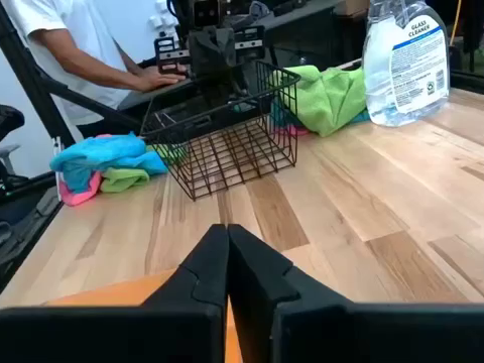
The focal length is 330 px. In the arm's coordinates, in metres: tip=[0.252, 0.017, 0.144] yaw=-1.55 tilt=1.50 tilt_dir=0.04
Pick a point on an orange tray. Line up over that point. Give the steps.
Orange tray: at (117, 290)
Going straight down, the gripper lands: below the image
Gap right in the image ≈ -0.111 m
Gap up in the image ≈ 0.109 m
Image right, in the arm's axes = (cos(yaw), sin(yaw)) = (cos(-1.55), sin(-1.55)) = (0.021, -1.000)
Image up, in the arm's axes = (-sin(yaw), cos(yaw)) = (1.000, 0.021)
Move = gap right · image right + gap up · image up = -0.111 · (0.021, -1.000) + 0.109 · (1.000, 0.021) = (0.107, 0.113) m
Target = tip + move = (0.252, 0.017) + (0.107, 0.113) = (0.359, 0.130) m
Length of the move = √(0.107² + 0.113²) = 0.156 m
Lined up before the move (within 0.02 m)? 0.156 ≥ 0.02, so no
